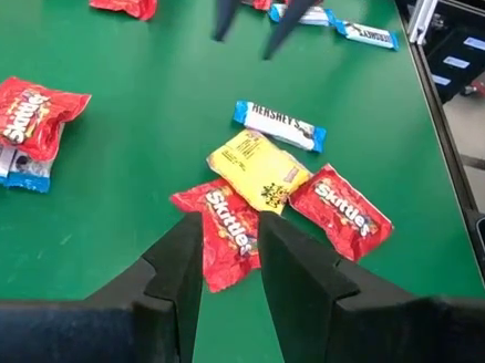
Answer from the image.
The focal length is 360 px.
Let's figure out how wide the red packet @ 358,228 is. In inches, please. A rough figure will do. 3
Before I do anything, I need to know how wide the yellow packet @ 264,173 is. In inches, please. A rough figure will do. 3
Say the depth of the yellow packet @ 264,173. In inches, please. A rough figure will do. 13
